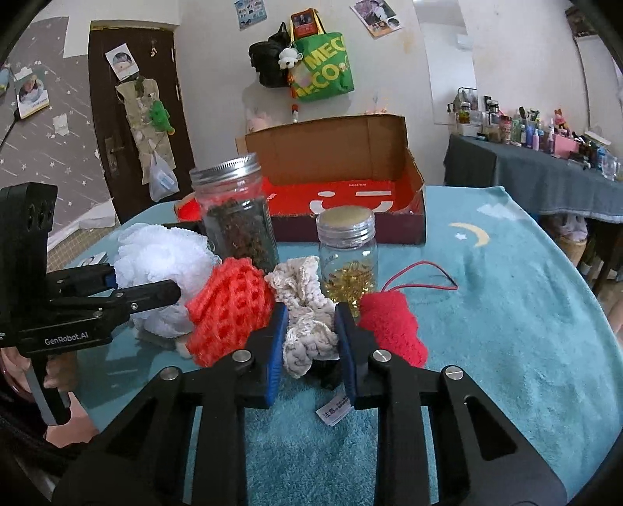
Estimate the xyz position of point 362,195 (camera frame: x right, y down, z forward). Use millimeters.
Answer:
(95, -95, 416)

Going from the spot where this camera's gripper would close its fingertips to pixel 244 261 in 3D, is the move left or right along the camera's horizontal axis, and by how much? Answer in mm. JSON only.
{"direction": "left", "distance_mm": 42}

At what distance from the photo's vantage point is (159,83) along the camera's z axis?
1207 mm

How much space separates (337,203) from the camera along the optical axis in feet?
1.294

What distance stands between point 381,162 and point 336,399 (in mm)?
442

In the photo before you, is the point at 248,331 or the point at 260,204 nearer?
the point at 248,331

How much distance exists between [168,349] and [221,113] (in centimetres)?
174.6

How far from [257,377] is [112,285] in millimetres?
178

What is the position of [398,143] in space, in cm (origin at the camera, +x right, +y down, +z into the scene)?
(17.6, -20.9, 42.1)

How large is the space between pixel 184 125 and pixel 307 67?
3.726ft

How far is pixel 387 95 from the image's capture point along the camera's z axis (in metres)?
1.113

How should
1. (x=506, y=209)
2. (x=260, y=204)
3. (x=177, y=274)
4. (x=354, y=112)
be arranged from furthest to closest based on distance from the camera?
(x=354, y=112) → (x=506, y=209) → (x=260, y=204) → (x=177, y=274)

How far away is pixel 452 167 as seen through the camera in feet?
3.545

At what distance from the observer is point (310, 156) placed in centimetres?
49.3

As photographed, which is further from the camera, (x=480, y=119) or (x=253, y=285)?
(x=480, y=119)

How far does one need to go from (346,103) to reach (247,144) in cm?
98.8

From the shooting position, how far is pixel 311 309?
12.2cm

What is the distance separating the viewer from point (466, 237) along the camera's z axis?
252 millimetres

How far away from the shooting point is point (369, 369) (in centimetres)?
7.2

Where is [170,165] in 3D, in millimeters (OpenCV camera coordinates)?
(-1018, -612, 1481)

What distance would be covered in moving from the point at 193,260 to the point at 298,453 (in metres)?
0.148

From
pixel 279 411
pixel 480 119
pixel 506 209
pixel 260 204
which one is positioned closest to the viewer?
pixel 279 411

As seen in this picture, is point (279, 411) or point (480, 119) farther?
point (480, 119)

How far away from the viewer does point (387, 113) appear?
3.830 feet

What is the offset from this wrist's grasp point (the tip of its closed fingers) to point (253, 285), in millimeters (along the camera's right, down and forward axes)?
(-34, -15, 9)

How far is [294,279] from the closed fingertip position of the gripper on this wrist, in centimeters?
2.4

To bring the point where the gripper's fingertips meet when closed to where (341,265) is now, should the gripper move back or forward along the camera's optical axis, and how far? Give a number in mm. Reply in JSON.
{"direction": "forward", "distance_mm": 34}
